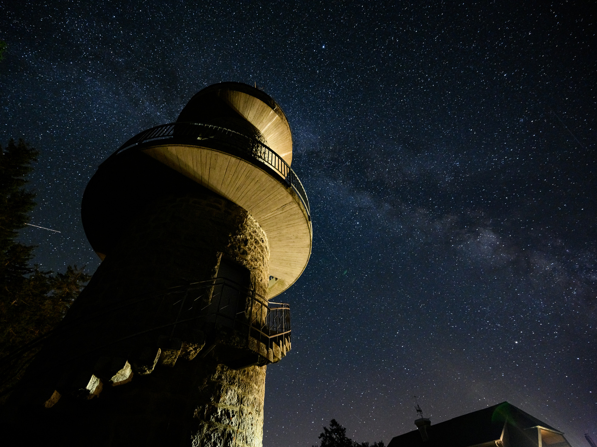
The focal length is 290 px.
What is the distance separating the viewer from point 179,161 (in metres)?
7.68

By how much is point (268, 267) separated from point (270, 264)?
2.45 metres

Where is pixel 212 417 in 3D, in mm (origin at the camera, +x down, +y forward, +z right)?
(3289, 4886, -1484)

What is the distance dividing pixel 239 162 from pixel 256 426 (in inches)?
234

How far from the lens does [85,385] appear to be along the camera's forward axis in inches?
147

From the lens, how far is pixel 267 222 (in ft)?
30.3

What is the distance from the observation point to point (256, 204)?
866 cm

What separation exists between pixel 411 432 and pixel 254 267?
70.5 ft

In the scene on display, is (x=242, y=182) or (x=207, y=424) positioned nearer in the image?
(x=207, y=424)

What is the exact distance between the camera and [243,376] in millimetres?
5777

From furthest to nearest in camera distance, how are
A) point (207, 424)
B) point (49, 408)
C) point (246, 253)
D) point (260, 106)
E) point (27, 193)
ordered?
point (27, 193) → point (260, 106) → point (246, 253) → point (207, 424) → point (49, 408)

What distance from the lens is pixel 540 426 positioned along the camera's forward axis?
14716 mm

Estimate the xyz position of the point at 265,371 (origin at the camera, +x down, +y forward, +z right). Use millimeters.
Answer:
(3406, 6696, -812)

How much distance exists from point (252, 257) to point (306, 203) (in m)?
2.74

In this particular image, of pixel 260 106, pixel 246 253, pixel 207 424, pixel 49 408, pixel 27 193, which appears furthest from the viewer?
pixel 27 193

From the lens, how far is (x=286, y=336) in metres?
7.07

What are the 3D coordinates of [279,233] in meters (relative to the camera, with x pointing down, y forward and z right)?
(0.31, 9.68, -0.69)

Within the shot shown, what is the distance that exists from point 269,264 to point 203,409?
6341 mm

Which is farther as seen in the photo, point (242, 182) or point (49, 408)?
point (242, 182)

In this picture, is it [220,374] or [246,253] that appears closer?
[220,374]

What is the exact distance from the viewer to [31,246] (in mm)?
16667

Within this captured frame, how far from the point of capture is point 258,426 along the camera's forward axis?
227 inches

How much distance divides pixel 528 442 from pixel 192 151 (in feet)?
65.8
